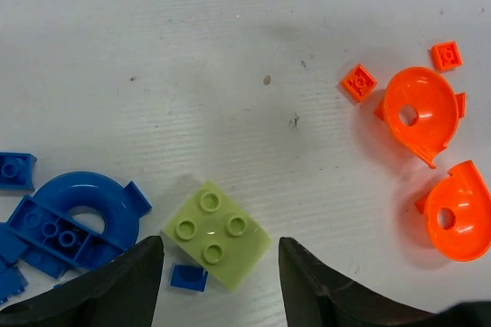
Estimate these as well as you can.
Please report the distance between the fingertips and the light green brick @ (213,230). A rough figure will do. 13 mm.
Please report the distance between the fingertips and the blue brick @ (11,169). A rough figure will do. 100 mm.
